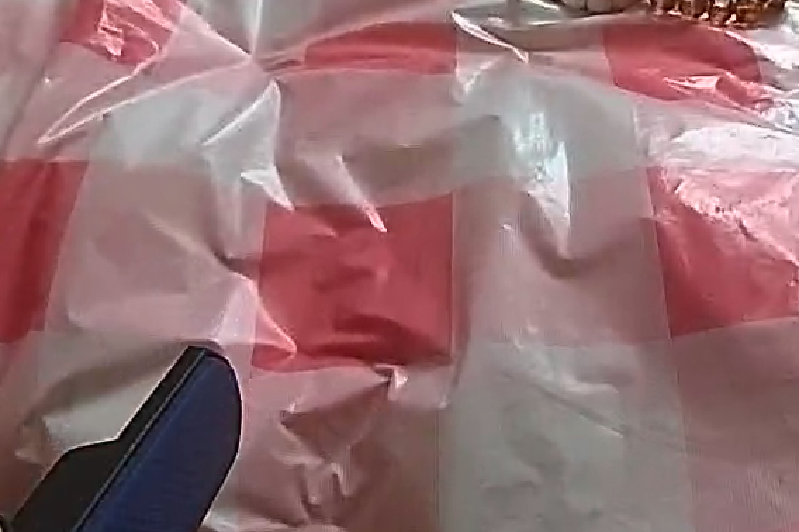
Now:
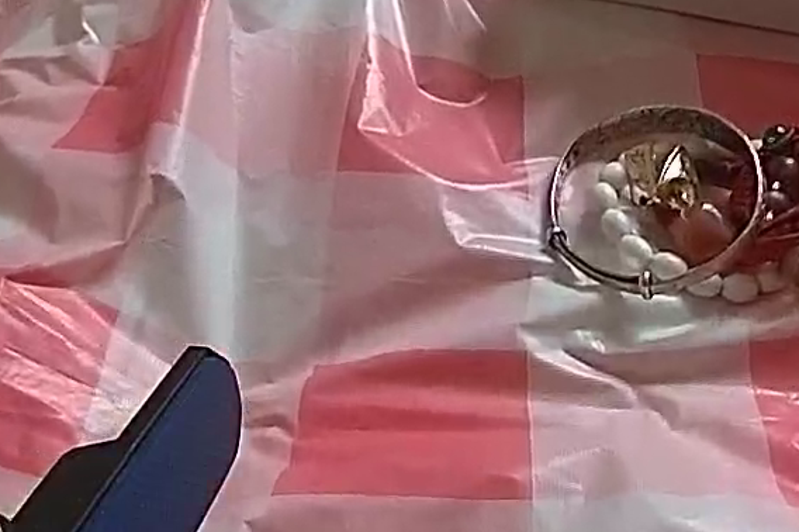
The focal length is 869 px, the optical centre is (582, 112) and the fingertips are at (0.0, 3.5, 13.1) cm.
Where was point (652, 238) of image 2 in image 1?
out of view
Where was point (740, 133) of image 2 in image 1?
out of view
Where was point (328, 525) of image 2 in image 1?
[325, 85]
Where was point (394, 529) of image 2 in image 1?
[366, 87]
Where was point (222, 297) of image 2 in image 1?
[255, 0]
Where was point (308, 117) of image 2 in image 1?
out of view
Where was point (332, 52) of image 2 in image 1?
out of view
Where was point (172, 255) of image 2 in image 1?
out of view
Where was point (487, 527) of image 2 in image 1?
[425, 86]
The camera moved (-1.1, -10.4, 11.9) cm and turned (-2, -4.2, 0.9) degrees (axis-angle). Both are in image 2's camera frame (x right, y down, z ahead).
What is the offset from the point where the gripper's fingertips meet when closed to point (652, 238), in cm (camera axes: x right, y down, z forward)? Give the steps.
Match in image 1: out of view, so can't triangulate
Depth by eye ≈ 23.9 cm
Right of the camera = (x − centre x) × depth ÷ focal length = (652 − 582) × 23.9 ÷ 869 = 1.9 cm
Down from the camera = (y − centre y) × depth ÷ focal length = (238 − 112) × 23.9 ÷ 869 = 3.5 cm
From the fingertips = (right, down, depth) − fingertips = (1.9, 3.5, 23.9) − (0.0, 3.5, 13.1) = (1.9, 0.0, 10.8) cm
If I closed now, would that point be between the fingertips? no
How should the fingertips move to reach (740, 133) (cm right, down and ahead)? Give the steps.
Match in image 1: out of view, so can't triangulate
Depth by eye ≈ 24.5 cm
Right of the camera = (x − centre x) × depth ÷ focal length = (740 − 582) × 24.5 ÷ 869 = 4.5 cm
Down from the camera = (y − centre y) × depth ÷ focal length = (133 − 112) × 24.5 ÷ 869 = 0.6 cm
From the fingertips = (right, down, depth) − fingertips = (4.5, 0.6, 24.5) − (0.0, 3.5, 13.1) = (4.5, -2.9, 11.4) cm
If I closed now, would that point be between the fingertips? no
